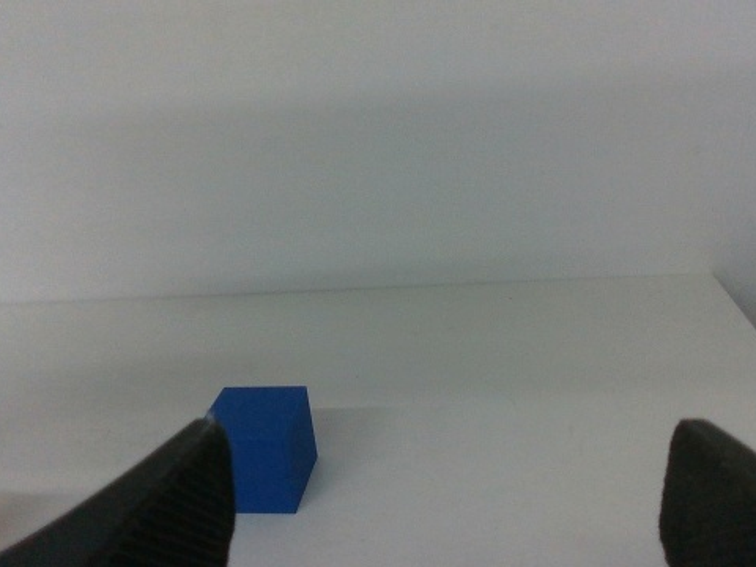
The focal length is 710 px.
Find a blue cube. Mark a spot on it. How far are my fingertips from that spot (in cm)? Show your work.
Where the fingertips would meet: at (444, 479), depth ≈ 11.9 cm
Blue cube: at (262, 415), depth ≈ 39.1 cm
Forward = object depth - fingertip depth = 39.1 - 11.9 = 27.2 cm
Right of the fingertips ≈ -8.3 cm
Down from the fingertips ≈ 3.8 cm
Total distance = √(forward² + right² + down²) = √(27.2² + (-8.3)² + 3.8²) = 28.7 cm
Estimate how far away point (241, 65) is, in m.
0.589
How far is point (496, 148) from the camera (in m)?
0.602
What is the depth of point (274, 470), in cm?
37.8
